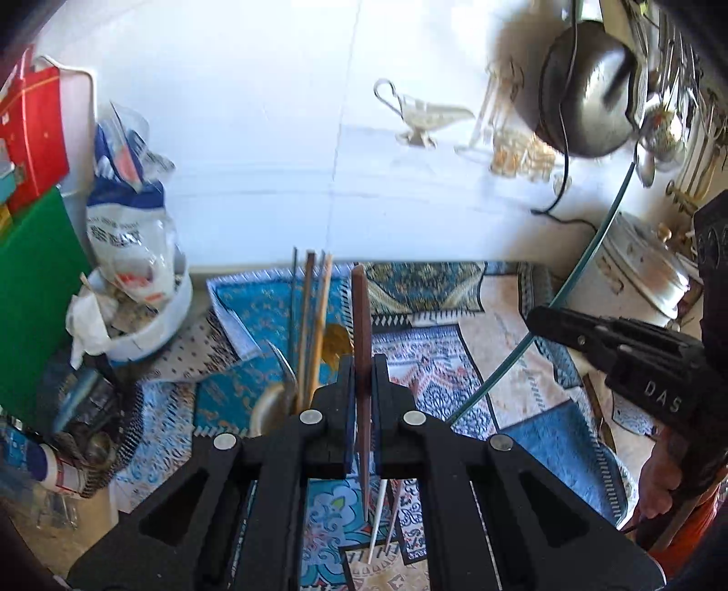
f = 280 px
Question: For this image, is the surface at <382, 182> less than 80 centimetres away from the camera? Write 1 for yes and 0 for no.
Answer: 1

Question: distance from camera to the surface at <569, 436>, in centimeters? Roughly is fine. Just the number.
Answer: 32

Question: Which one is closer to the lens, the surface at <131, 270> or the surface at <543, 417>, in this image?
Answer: surface at <131, 270>

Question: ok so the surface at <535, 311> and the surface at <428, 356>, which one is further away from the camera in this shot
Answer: surface at <428, 356>

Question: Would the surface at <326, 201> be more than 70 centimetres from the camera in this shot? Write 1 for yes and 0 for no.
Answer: 0

